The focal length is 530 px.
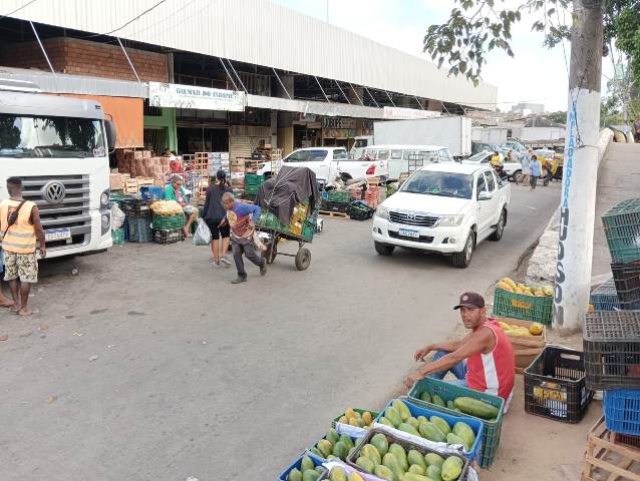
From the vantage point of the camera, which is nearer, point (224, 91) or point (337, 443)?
point (337, 443)

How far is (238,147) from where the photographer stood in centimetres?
2691

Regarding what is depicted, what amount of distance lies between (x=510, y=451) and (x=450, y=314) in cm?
362

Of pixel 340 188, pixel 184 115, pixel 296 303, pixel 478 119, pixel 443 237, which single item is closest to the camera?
pixel 296 303

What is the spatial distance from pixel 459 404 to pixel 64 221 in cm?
692

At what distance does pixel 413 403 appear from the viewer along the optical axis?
388 centimetres

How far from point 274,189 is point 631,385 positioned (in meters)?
7.18

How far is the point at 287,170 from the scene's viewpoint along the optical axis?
32.7 ft

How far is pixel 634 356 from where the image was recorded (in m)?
3.24

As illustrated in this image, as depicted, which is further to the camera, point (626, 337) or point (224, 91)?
point (224, 91)

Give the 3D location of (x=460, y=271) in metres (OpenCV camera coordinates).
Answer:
(2.75, 0.60, 10.30)

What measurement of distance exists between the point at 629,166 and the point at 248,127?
1846 centimetres

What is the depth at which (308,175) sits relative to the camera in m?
9.95

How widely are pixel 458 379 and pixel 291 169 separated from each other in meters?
6.09

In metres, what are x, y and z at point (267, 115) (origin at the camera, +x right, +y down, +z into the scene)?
(-2.91, -6.89, 29.14)

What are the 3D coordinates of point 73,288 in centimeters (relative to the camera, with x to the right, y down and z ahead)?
(-394, 76, 845)

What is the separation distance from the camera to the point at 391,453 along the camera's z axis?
319cm

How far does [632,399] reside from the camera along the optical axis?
3.32m

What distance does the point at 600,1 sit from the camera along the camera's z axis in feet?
19.7

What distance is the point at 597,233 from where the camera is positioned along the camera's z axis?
1173cm

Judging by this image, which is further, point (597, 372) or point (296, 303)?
point (296, 303)

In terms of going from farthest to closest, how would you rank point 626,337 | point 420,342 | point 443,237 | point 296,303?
point 443,237
point 296,303
point 420,342
point 626,337

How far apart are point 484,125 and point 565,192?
50.3m
